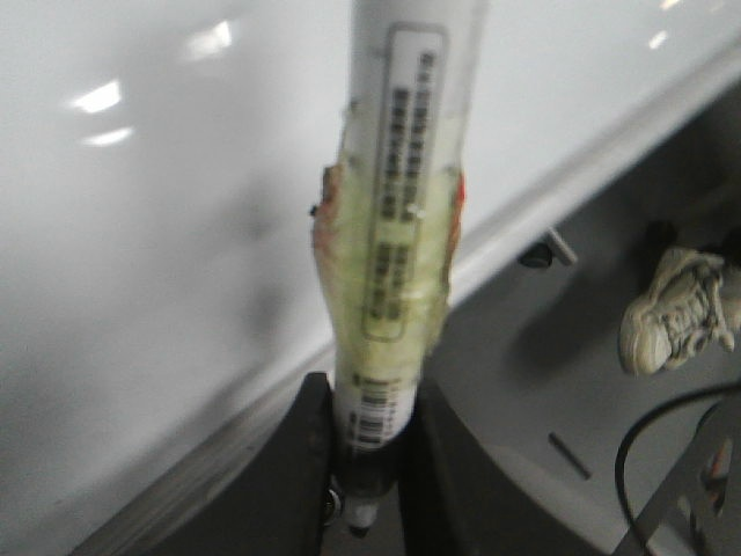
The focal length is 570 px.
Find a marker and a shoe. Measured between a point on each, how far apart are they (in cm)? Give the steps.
Marker: at (403, 220), depth ≈ 7.0 cm
Shoe: at (683, 307), depth ≈ 89.4 cm
Gap across the image ≈ 48.8 cm
Depth gap = 89.4 - 7.0 = 82.4 cm
Straight-line distance = sqrt(gap across the image^2 + depth gap^2) = sqrt(48.8^2 + 82.4^2) = 95.8 cm
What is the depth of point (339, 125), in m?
0.141
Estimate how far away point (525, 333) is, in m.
1.154
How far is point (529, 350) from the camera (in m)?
1.153
